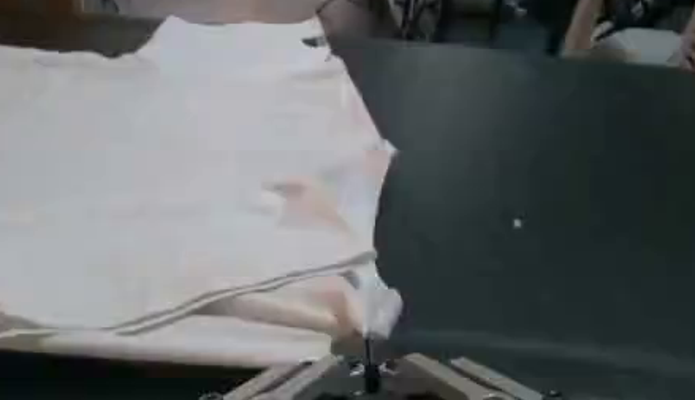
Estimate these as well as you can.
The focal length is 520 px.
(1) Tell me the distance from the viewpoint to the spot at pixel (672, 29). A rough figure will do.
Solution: ~2.75 m
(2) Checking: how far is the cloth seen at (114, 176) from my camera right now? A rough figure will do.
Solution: ~0.34 m
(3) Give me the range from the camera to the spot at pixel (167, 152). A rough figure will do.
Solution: ~0.37 m
